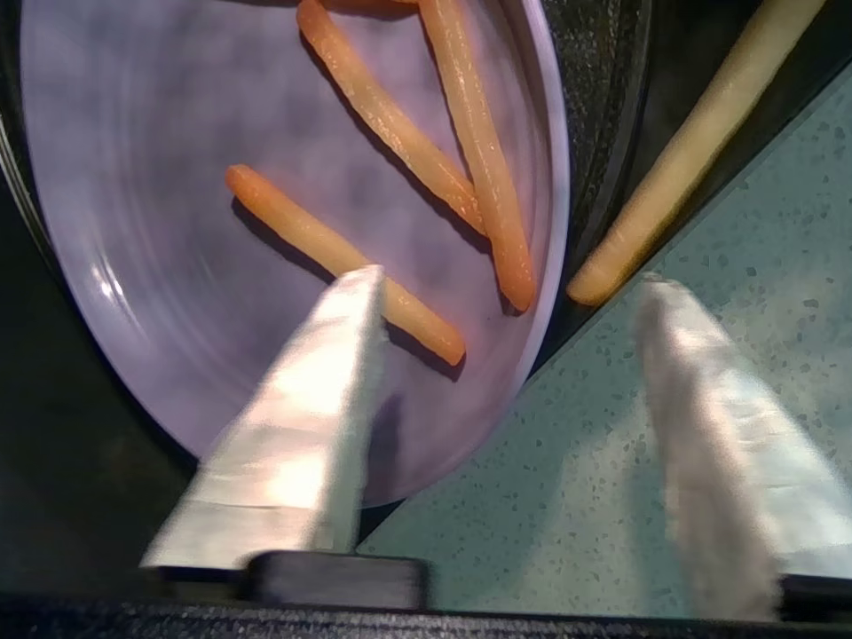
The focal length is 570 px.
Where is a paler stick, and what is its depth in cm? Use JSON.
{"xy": [692, 150], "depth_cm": 12.8}
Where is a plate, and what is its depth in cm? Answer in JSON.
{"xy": [150, 222], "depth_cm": 21.8}
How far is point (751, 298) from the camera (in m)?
0.187
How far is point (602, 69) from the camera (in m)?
0.136
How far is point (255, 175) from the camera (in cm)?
18.1
